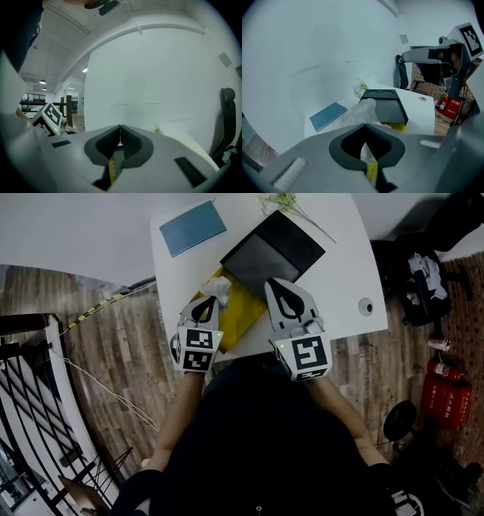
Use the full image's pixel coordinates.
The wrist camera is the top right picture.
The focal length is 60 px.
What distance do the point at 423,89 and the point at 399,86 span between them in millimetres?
765

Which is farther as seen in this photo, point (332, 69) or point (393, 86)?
point (393, 86)

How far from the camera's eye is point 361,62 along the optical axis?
21.30 inches

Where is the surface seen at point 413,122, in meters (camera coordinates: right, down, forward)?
(0.230, 0.123, 0.225)

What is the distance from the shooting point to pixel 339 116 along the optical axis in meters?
0.347

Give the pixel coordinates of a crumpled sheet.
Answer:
[360, 112]

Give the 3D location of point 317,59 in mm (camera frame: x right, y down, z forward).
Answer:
(-294, -233, 318)

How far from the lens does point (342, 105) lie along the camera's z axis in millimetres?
443

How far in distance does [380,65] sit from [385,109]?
65.6 centimetres

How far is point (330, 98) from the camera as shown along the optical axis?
17.99 inches

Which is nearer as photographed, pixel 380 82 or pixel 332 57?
pixel 332 57

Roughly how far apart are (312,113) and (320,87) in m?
0.205

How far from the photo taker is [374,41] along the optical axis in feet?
1.804

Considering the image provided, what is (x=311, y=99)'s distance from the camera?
36.8cm

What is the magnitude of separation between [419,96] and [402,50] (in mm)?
1273

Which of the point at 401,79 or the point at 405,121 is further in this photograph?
the point at 401,79

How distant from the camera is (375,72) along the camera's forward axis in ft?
2.298

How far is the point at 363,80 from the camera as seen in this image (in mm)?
624
